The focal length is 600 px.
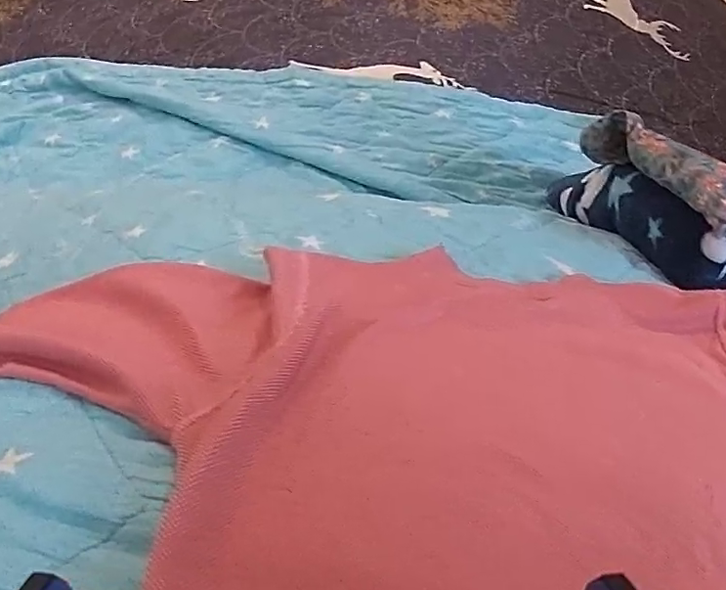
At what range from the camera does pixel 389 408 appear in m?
0.264

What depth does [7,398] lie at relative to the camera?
0.254m

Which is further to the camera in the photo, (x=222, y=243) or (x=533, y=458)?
(x=222, y=243)

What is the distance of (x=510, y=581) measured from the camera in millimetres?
189

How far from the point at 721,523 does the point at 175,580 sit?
0.238 meters

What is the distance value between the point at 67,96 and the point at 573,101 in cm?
81.4

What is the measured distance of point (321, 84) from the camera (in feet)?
2.766

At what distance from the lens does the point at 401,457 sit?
238 mm

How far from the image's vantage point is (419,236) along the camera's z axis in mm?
468

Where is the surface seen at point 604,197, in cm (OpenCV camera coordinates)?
(25.3, -11.2, 59.9)

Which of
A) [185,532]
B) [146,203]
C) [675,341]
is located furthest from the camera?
[146,203]

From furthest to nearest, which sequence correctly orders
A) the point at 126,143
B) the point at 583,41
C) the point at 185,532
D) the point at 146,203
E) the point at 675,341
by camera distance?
the point at 583,41, the point at 126,143, the point at 146,203, the point at 675,341, the point at 185,532

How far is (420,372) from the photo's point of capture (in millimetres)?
292

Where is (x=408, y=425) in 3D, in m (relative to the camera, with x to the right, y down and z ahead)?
(0.020, 0.056, 0.255)

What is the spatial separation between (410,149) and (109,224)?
450 mm

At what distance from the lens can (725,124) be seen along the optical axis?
986mm

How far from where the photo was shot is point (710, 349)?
0.371 metres

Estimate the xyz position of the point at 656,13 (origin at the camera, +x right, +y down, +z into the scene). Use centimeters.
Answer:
(60.0, -61.3, 105.0)

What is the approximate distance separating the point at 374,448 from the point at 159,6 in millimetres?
1016

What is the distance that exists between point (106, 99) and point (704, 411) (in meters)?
0.862

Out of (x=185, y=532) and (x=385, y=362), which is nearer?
(x=185, y=532)

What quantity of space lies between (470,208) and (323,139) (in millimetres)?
308
